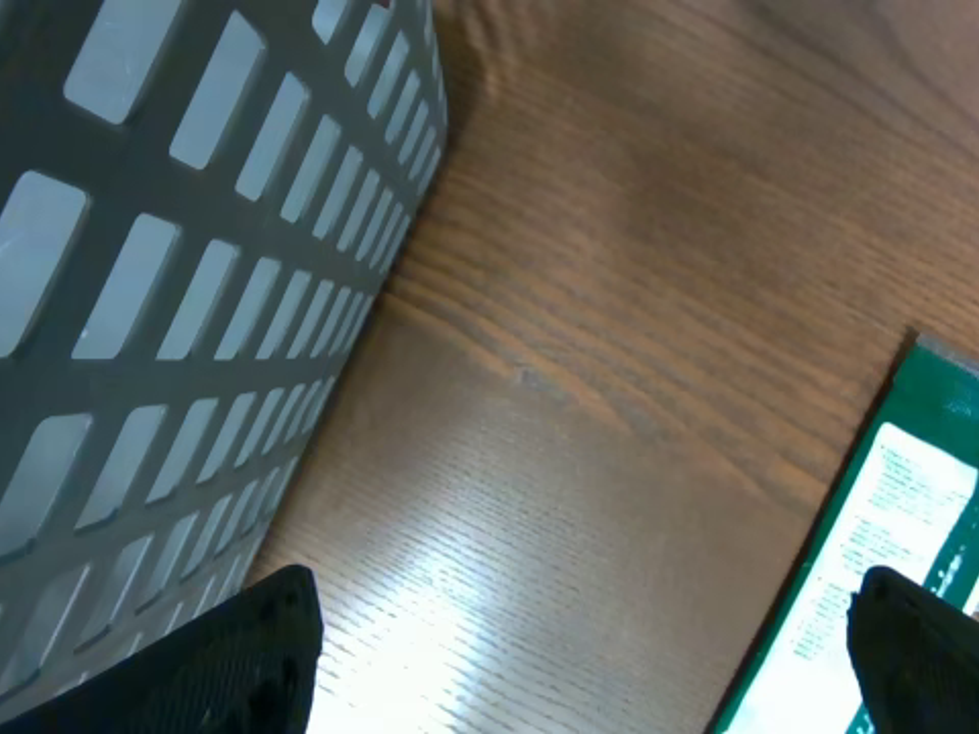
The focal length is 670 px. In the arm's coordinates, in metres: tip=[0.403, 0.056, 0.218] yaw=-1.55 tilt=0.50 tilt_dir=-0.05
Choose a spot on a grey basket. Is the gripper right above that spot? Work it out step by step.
Grey basket: at (186, 143)
Where the gripper would land: (563, 457)
Offset right in the image: about -0.066 m
Offset up in the image: about 0.071 m
Image right, in the arm's axes = (cos(yaw), sin(yaw)) = (cos(-1.55), sin(-1.55)) = (0.021, -1.000)
Image up, in the arm's axes = (-sin(yaw), cos(yaw)) = (1.000, 0.021)
Move = offset right * image right + offset up * image up = -0.066 * (0.021, -1.000) + 0.071 * (1.000, 0.021) = (0.070, 0.067) m
Goal = tip + move = (0.403, 0.056) + (0.070, 0.067) = (0.473, 0.123) m
Distance to move = sqrt(0.070^2 + 0.067^2) = 0.097 m
Lined up (within 0.02 m)? 0.097 >= 0.02, so no
